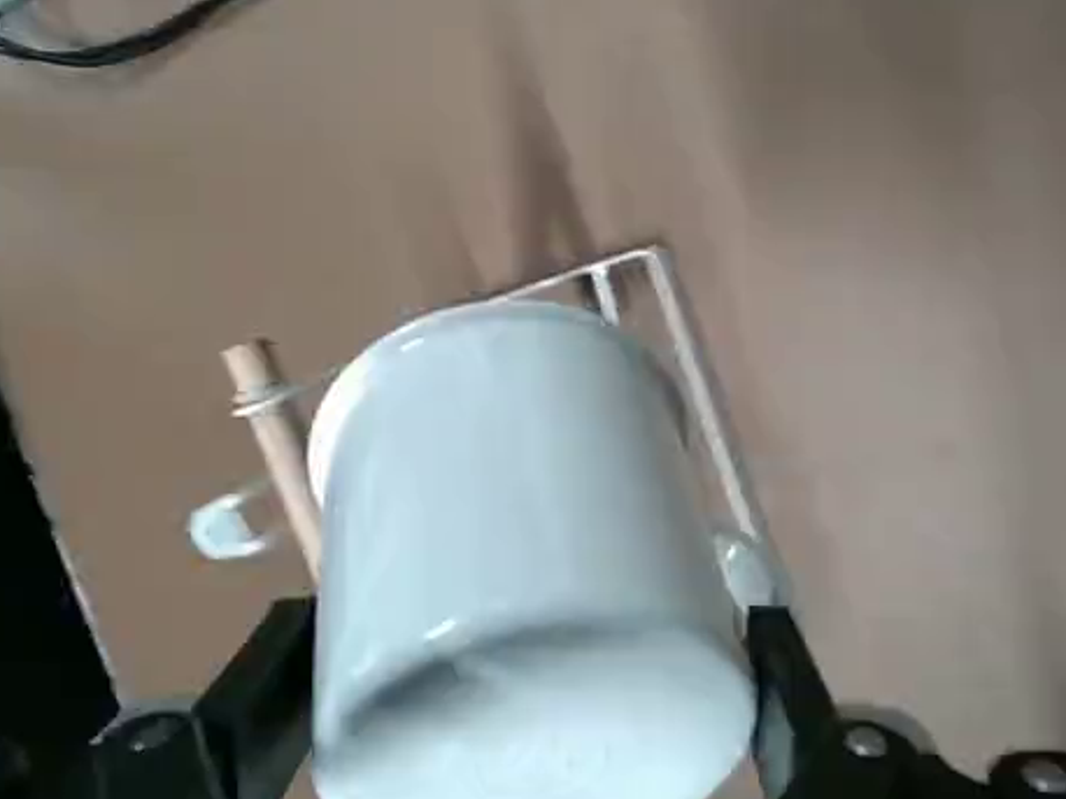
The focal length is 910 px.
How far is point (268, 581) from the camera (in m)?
0.53
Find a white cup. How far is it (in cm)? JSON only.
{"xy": [531, 681], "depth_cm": 11.7}
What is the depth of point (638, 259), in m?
0.39
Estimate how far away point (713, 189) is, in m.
0.37
